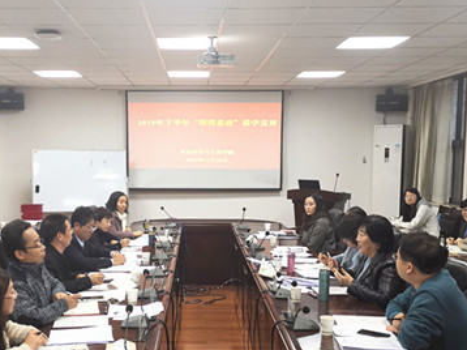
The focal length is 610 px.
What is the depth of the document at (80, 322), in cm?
316.7
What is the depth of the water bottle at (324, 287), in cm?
380.6
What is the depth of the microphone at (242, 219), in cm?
718.1
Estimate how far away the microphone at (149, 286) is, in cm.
384.6
